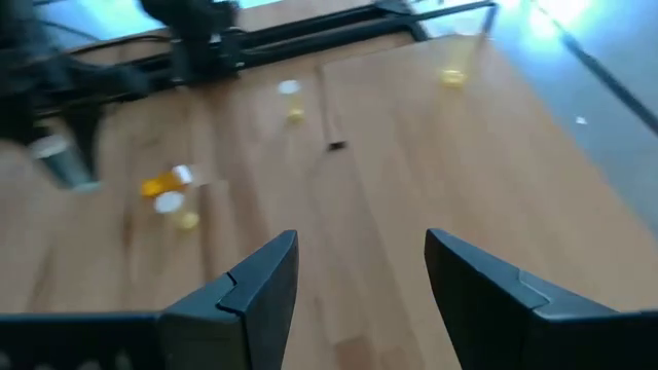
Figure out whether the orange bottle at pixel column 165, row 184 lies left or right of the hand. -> Left.
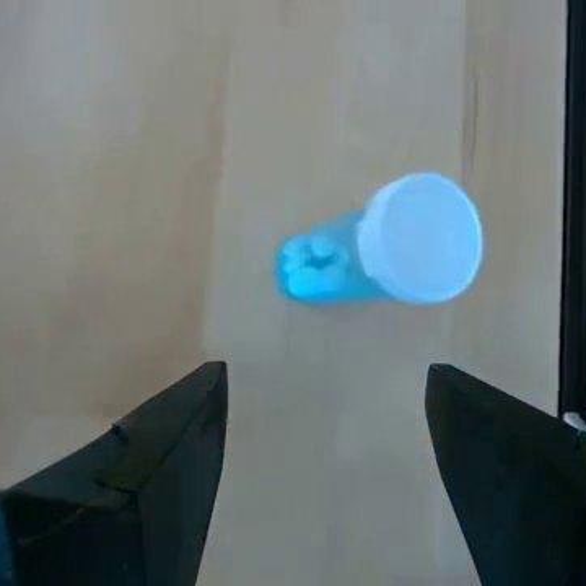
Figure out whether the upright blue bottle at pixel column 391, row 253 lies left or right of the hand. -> Right.
